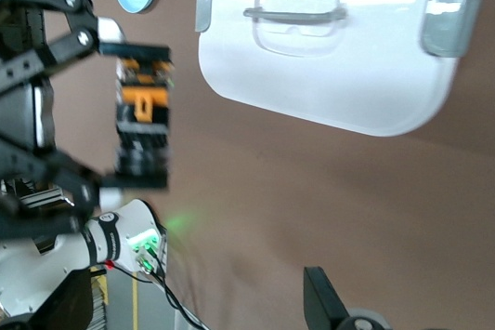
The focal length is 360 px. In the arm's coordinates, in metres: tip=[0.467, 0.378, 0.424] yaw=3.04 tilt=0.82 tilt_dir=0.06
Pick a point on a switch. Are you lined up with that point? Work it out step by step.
Switch: at (143, 123)
Spot straight below the gripper: (454, 134)
Gap right in the picture ~ -0.066 m
Gap up in the picture ~ 0.060 m
Picture right, in the arm's axes = (cos(yaw), sin(yaw)) = (cos(3.04), sin(3.04)) = (-0.995, 0.101)
Picture up, in the arm's axes = (-sin(yaw), cos(yaw)) = (-0.101, -0.995)
Move = gap right * picture right + gap up * picture up = -0.066 * (-0.995, 0.101) + 0.060 * (-0.101, -0.995) = (0.060, -0.066) m
New position = tip + move = (0.467, 0.378) + (0.060, -0.066) = (0.527, 0.312) m
Length of the move = sqrt(0.060**2 + (-0.066)**2) = 0.089 m
Lined up (within 0.02 m)? 0.089 >= 0.02, so no
